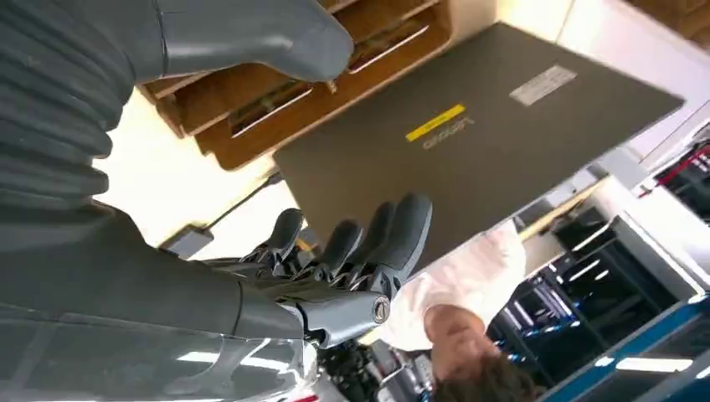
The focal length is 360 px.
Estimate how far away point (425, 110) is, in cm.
41.9
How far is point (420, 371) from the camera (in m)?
3.55
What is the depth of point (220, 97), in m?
0.24
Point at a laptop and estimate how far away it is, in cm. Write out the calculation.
Location: (499, 119)
Endpoints: (314, 230), (598, 63)
Size in the image = √((598 − 314)² + (230 − 63)²) = 329 px
Actual size ≈ 35.1 cm
Depth = focal length × actual size ÷ size in the image = 360 × 35.1 ÷ 329 = 38.4 cm
